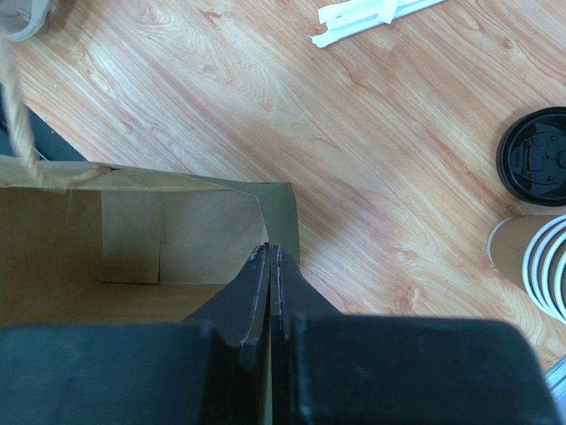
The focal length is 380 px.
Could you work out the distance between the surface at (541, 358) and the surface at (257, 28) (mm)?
They're about 450mm apart.

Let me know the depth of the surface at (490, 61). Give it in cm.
The depth is 37.5cm.

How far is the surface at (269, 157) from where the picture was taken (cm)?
Estimated at 39.7cm.

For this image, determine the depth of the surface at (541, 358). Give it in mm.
402mm or so.

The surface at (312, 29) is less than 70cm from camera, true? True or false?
True

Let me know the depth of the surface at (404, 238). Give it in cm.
Roughly 39.7cm from the viewpoint.

